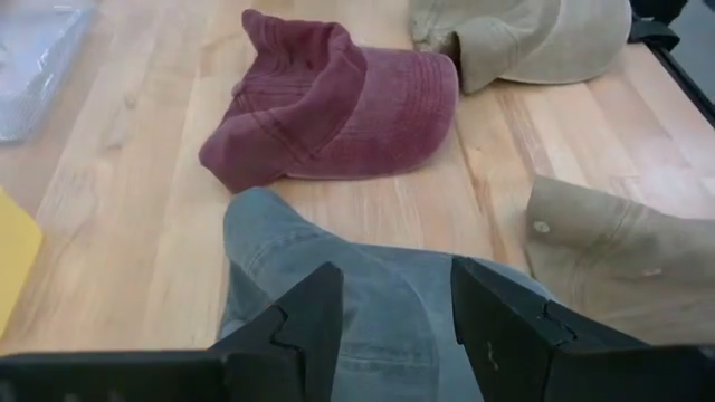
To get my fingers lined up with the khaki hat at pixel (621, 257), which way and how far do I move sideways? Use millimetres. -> That's 147 mm to the right.
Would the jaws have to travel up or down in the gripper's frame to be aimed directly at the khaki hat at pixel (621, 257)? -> Move the gripper down.
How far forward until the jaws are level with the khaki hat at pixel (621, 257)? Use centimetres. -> That'd be 9.6 cm.
